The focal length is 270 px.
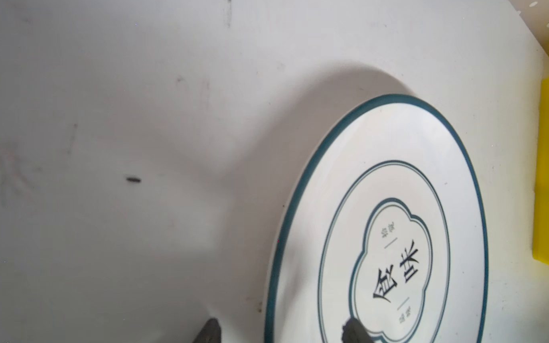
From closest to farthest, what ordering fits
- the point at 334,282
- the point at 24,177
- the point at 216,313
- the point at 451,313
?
1. the point at 24,177
2. the point at 216,313
3. the point at 334,282
4. the point at 451,313

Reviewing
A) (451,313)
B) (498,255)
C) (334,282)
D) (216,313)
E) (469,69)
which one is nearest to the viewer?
(216,313)

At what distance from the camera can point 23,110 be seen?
0.236 ft

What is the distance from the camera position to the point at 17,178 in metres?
0.071

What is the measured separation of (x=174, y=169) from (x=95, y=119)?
2.6 centimetres

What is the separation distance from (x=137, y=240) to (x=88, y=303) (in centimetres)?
2.0

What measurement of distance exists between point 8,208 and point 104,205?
2.0 centimetres

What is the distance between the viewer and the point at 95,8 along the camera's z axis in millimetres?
81

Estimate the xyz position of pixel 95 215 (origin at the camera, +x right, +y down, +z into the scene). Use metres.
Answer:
(-0.052, 0.012, 0.079)

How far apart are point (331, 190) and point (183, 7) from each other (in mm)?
88

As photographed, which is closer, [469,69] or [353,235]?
[353,235]

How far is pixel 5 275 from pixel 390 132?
15.6cm

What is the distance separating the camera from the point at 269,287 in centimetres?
10.5

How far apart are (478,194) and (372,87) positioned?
0.127 meters

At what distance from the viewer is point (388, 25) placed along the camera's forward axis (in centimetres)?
16.0

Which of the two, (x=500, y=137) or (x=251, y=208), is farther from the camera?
(x=500, y=137)

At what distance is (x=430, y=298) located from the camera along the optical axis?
0.551 feet

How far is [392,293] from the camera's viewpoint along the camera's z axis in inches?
5.85

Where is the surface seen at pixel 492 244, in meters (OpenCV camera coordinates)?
(0.196, 0.061, 0.235)

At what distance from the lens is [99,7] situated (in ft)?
0.269

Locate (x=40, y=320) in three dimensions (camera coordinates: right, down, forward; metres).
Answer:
(-0.062, 0.037, 0.072)

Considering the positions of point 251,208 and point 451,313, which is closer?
point 251,208

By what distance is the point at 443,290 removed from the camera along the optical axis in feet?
0.581
